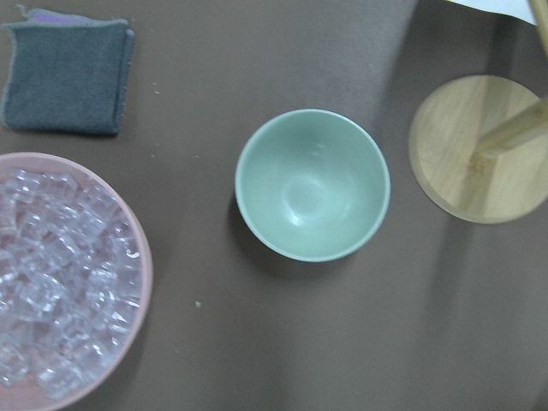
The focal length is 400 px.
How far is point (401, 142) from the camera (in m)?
0.407
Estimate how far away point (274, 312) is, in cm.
38.8
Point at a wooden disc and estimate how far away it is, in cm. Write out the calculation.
Location: (499, 193)
Edge pixels: (478, 75), (478, 222)
Span in pixels = 222 - 75 = 147 px
Physical span ≈ 14.9 cm
Distance from the camera = focal length × physical span / span in pixels = 400 × 14.9 / 147 = 40.5 cm
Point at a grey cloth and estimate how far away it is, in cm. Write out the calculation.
Location: (65, 86)
Edge pixels: (10, 68), (126, 75)
Span in pixels = √((126 - 10)² + (75 - 68)²) = 116 px
Physical span ≈ 12.5 cm
Distance from the camera = focal length × physical span / span in pixels = 400 × 12.5 / 116 = 43.1 cm
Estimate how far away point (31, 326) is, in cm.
34.3
